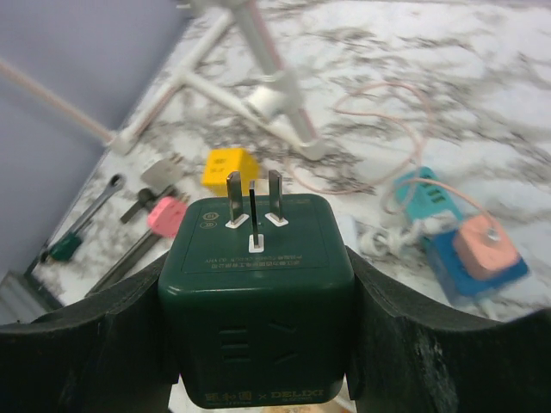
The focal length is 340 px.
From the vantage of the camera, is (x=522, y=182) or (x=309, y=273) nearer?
(x=309, y=273)

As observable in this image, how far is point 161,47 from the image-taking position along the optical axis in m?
0.786

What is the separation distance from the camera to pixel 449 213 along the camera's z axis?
0.371m

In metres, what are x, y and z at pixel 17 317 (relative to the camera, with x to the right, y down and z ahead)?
(-0.490, 0.205, 0.629)

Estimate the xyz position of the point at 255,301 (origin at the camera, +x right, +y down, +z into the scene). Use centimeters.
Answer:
(-0.6, 2.5, 9.2)

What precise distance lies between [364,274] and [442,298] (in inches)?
12.54

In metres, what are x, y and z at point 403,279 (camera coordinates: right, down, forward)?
(0.147, 0.083, 0.395)

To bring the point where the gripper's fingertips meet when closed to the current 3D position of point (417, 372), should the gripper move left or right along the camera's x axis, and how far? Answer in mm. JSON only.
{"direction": "right", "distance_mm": 32}

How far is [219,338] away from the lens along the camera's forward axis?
0.098 meters

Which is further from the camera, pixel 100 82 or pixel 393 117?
pixel 100 82

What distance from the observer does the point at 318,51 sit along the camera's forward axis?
1.891 feet

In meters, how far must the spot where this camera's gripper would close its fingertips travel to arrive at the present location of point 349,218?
0.283

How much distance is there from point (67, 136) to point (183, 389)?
0.547 m

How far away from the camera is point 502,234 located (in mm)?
254

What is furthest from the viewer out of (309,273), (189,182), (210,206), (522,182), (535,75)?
(189,182)

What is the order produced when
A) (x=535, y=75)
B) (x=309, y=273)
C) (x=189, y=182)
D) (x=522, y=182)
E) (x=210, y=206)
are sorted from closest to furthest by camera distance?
(x=309, y=273) → (x=210, y=206) → (x=522, y=182) → (x=535, y=75) → (x=189, y=182)

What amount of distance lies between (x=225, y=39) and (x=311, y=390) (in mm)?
716

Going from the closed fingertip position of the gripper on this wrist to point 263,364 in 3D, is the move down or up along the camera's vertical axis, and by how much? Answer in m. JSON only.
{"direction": "down", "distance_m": 0.029}

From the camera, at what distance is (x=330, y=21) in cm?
59.2

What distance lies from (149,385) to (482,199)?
1.346 ft

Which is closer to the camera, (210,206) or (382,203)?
(210,206)

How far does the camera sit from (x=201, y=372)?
105 millimetres

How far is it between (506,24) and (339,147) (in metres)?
0.281

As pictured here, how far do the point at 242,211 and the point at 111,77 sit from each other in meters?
0.740

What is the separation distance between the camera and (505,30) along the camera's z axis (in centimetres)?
45.8

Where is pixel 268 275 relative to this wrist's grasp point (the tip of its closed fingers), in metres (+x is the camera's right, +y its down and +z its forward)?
(0.003, -0.001, -0.054)

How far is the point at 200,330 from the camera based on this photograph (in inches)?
3.77
